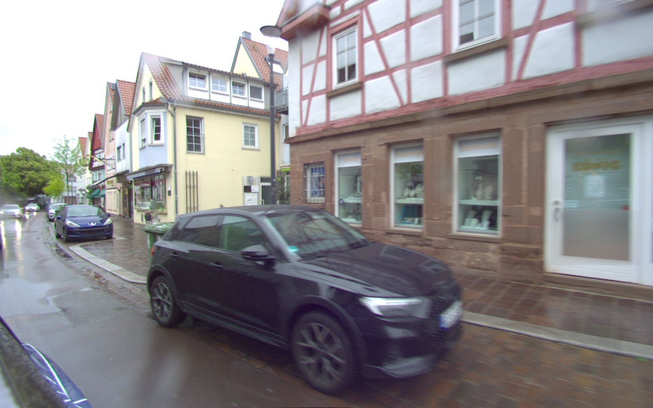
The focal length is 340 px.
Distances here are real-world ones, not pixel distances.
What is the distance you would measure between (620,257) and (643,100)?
2.01 meters

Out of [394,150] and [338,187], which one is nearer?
[394,150]

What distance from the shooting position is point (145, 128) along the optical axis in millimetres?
17840

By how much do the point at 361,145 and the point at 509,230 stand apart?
11.2 feet

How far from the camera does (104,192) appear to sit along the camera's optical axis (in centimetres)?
4338

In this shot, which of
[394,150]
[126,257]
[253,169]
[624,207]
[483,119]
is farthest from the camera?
[253,169]

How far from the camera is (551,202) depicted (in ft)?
16.8

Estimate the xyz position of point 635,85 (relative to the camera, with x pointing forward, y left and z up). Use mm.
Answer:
(4371, -4039, 1465)

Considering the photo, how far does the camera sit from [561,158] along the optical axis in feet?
16.5

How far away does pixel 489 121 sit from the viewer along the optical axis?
18.3 ft

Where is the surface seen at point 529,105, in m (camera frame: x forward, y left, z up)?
(5.13, -3.14, 1.43)

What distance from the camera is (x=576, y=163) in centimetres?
516

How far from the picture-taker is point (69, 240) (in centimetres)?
1352

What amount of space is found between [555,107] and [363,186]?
12.0 feet

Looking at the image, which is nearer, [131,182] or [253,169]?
[253,169]

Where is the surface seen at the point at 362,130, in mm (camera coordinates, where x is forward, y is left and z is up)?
(7411, -900, 1537)

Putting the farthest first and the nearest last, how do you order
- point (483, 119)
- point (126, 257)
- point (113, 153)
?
1. point (113, 153)
2. point (126, 257)
3. point (483, 119)

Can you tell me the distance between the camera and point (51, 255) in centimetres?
1074

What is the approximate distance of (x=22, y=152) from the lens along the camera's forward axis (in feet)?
246

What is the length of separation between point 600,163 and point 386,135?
11.5ft

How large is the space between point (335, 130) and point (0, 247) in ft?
44.2

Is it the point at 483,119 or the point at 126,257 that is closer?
the point at 483,119

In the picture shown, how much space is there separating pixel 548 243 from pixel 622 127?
5.88 feet
